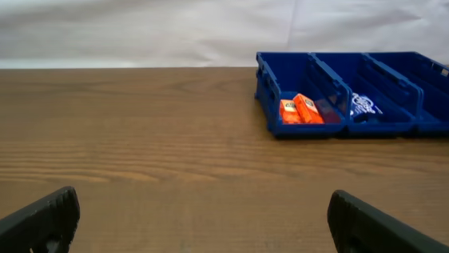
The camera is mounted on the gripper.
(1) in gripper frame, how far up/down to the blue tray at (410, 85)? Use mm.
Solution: 56 down
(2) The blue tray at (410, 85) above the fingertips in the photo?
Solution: yes
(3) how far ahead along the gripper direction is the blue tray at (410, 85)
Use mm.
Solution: 285
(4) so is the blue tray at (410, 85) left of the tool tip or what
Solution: no
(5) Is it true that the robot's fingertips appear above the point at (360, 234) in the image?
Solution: yes
